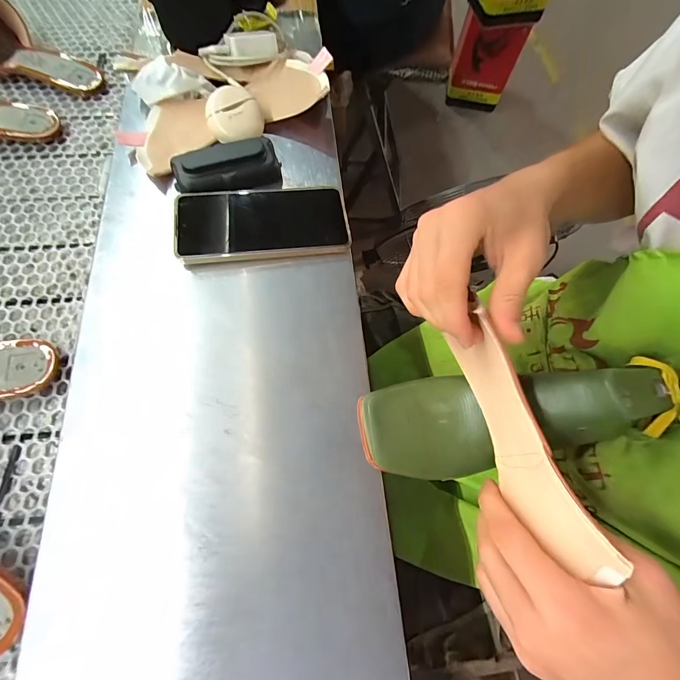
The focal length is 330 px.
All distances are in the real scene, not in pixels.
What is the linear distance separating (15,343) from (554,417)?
1.438 ft

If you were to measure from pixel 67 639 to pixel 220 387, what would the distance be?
189 mm

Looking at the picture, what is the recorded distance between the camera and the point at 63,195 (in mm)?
365

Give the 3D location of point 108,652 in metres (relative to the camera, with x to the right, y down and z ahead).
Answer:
(-0.153, 0.206, 0.219)

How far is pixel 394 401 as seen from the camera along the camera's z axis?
0.26 meters

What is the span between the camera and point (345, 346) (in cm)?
29.8

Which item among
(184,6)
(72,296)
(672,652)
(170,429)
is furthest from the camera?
(184,6)

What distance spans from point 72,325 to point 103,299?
0.04 m

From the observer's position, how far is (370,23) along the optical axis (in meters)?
0.64

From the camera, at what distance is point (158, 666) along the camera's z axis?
212mm

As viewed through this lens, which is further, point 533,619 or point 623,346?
point 623,346

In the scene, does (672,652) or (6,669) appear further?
(6,669)

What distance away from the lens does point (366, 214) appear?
125.2 centimetres

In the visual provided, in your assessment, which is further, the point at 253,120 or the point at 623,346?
the point at 253,120

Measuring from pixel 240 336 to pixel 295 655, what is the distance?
0.23 meters

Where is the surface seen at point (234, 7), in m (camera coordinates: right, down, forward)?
(-0.139, -0.437, 0.436)

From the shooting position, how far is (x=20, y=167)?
37.5cm

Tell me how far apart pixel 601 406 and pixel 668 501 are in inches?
3.81

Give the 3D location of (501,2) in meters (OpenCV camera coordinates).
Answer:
(0.544, -1.139, 1.120)

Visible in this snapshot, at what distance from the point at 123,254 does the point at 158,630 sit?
0.983 ft

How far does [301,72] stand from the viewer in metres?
0.38

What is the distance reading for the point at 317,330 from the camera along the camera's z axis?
11.87 inches

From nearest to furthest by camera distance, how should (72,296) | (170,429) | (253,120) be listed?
(170,429)
(72,296)
(253,120)
